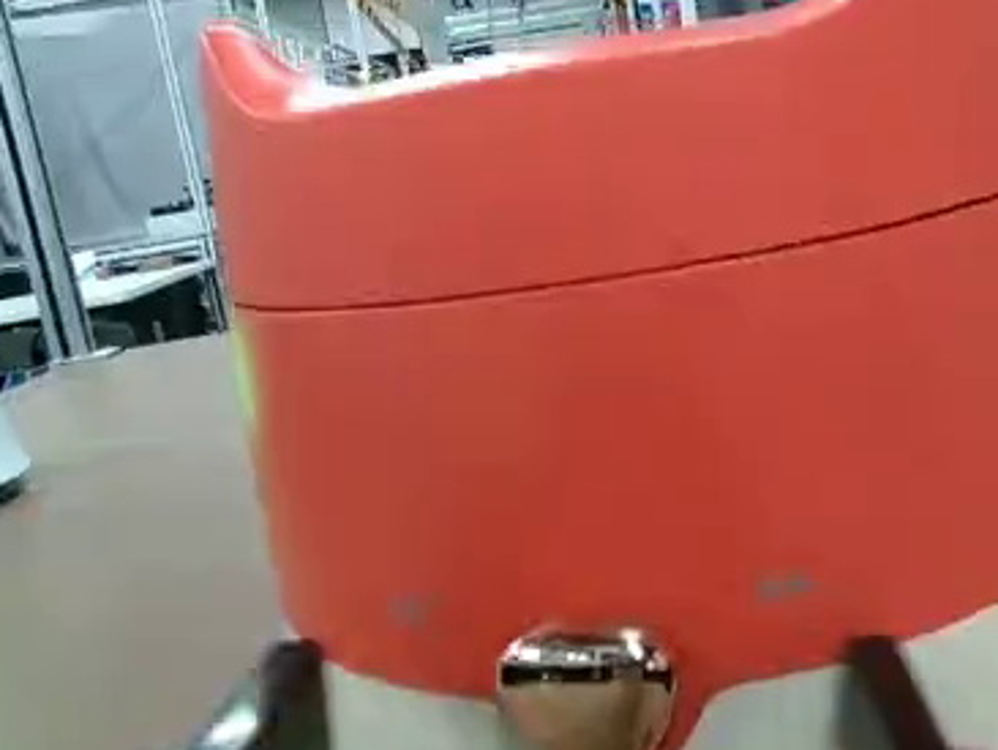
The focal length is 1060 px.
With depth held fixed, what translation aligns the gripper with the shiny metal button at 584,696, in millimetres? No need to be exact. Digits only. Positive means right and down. -1, 3
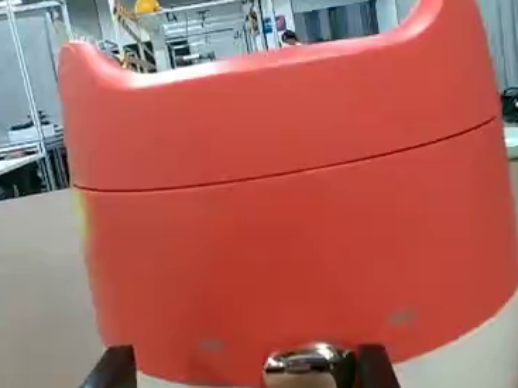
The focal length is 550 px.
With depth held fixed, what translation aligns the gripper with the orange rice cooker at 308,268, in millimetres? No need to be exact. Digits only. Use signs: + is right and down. 16, -28
